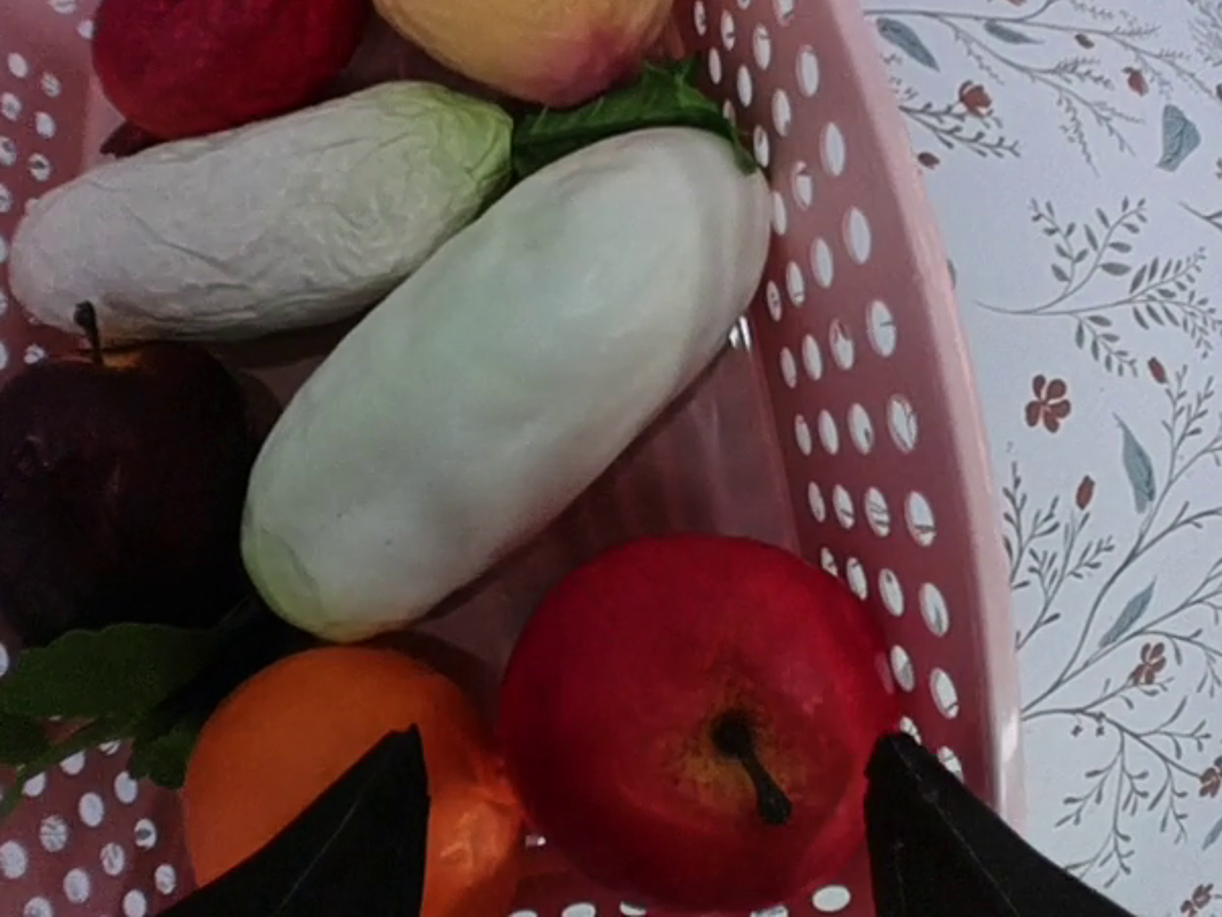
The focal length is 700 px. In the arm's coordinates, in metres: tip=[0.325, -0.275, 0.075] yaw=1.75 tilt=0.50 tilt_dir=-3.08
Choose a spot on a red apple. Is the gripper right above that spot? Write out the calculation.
Red apple: pixel (693, 714)
Spot straight below the gripper: (645, 754)
Gap right in the picture ≈ 0.007 m
Gap up in the picture ≈ 0.007 m
Picture right, in the arm's axes = (cos(yaw), sin(yaw)) = (cos(1.75), sin(1.75)) = (-0.178, 0.984)
Picture up, in the arm's axes = (-sin(yaw), cos(yaw)) = (-0.984, -0.178)
Move = gap right × picture right + gap up × picture up = 0.007 × (-0.178, 0.984) + 0.007 × (-0.984, -0.178) = (-0.008, 0.006) m
New position = tip + move = (0.325, -0.275) + (-0.008, 0.006) = (0.317, -0.269) m
Distance to move = √((-0.008)² + 0.006²) = 0.010 m
Lined up (within 0.02 m)? 0.010 < 0.02, so yes
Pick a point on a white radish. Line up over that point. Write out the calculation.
White radish: pixel (510, 388)
Spot straight below the gripper: (645, 754)
Gap right in the picture ≈ -0.021 m
Gap up in the picture ≈ 0.058 m
Picture right, in the arm's axes = (cos(yaw), sin(yaw)) = (cos(1.75), sin(1.75)) = (-0.178, 0.984)
Picture up, in the arm's axes = (-sin(yaw), cos(yaw)) = (-0.984, -0.178)
Move = gap right × picture right + gap up × picture up = -0.021 × (-0.178, 0.984) + 0.058 × (-0.984, -0.178) = (-0.053, -0.031) m
New position = tip + move = (0.325, -0.275) + (-0.053, -0.031) = (0.272, -0.306) m
Distance to move = √((-0.053)² + (-0.031)²) = 0.061 m
Lined up before the move (within 0.02 m)? 0.061 ≥ 0.02, so no
